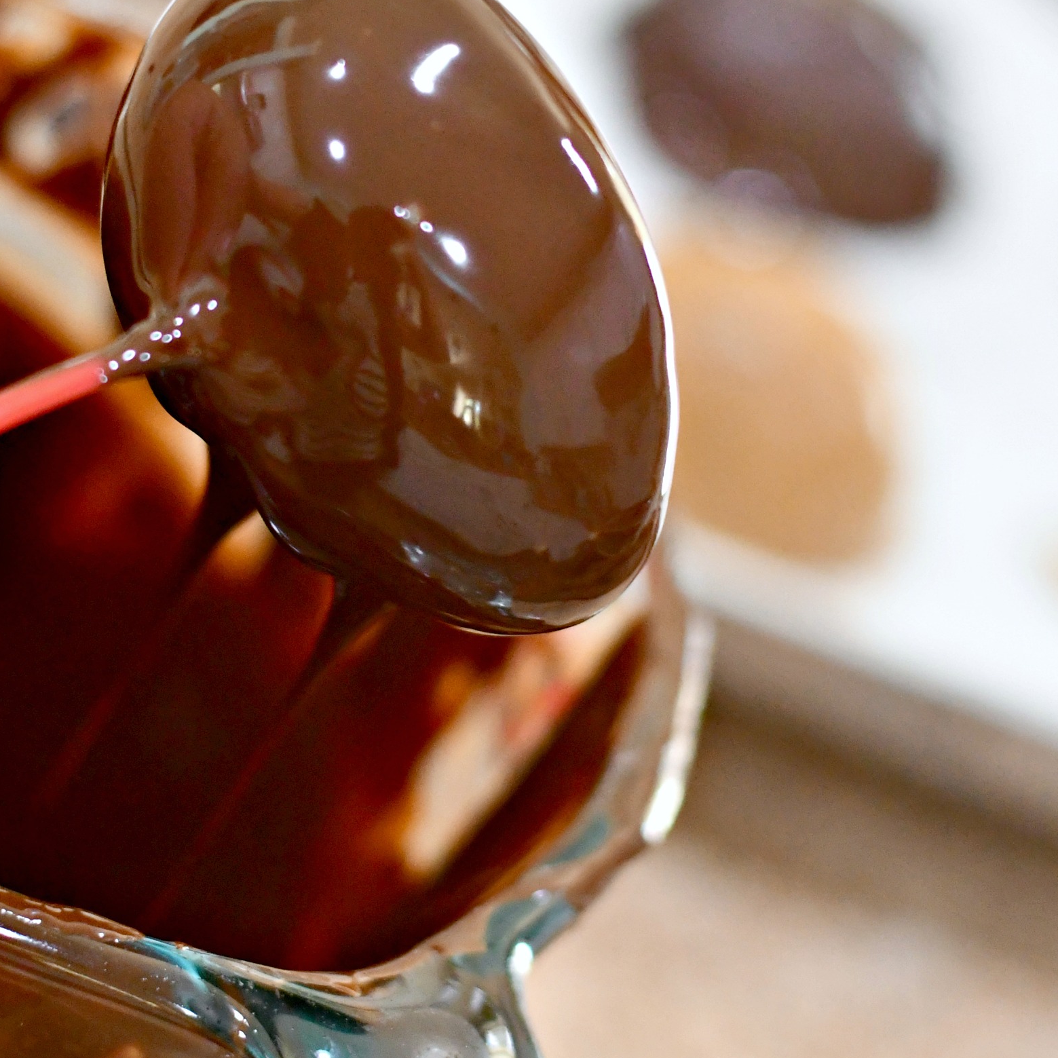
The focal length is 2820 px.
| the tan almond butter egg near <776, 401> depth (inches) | 16 |
